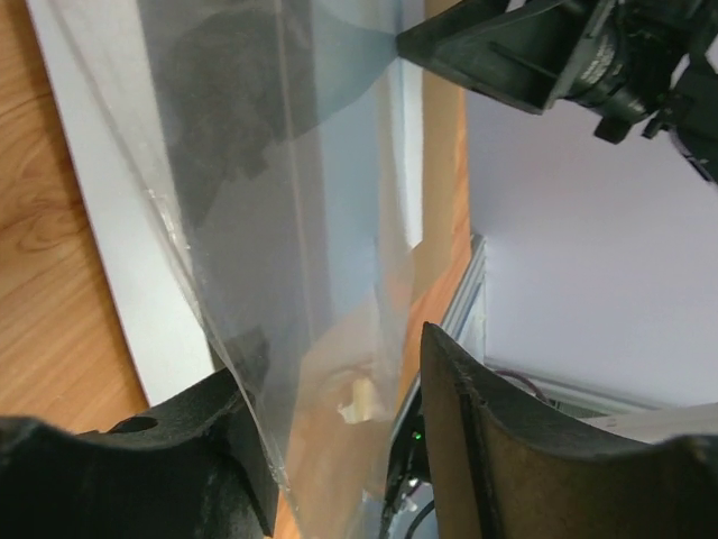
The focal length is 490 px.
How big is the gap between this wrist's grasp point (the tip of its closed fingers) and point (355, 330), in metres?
0.21

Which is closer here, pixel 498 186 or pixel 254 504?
pixel 254 504

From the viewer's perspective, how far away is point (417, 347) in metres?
0.51

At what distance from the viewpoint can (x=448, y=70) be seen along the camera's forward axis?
0.954 ft

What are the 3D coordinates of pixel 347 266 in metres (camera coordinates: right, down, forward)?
(-0.008, -0.002, 0.327)

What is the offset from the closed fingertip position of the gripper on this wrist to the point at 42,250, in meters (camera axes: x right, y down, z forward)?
(-0.099, -0.025, 0.002)

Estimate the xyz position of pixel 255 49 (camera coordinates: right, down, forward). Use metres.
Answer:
(-0.045, -0.096, 0.213)

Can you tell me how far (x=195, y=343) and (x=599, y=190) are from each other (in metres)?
0.53

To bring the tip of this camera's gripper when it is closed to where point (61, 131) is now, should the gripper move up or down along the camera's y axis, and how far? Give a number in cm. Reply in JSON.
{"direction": "up", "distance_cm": 6.2}

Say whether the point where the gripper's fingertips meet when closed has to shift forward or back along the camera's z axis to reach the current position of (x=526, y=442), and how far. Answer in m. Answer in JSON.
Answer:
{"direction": "back", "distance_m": 0.090}

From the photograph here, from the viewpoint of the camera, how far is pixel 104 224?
16.5cm

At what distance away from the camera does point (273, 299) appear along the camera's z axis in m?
0.26

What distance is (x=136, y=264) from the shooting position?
180 millimetres

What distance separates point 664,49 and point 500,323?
53.6 centimetres

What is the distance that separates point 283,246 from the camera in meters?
0.26

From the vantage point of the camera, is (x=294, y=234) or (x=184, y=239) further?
(x=294, y=234)

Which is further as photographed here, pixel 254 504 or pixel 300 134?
pixel 300 134

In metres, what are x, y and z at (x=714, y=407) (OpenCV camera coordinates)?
(0.296, 0.115, 0.397)

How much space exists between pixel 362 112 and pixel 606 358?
2.080ft

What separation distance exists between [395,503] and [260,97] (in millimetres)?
431

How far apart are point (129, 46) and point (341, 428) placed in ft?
0.97

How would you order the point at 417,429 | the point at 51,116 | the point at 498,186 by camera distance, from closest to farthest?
the point at 51,116 → the point at 417,429 → the point at 498,186

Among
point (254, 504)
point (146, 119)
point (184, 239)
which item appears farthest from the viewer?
point (184, 239)

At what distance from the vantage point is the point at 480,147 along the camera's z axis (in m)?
0.61

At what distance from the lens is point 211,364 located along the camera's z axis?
0.730 feet

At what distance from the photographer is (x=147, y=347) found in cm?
19.1

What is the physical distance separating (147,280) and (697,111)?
35.5cm
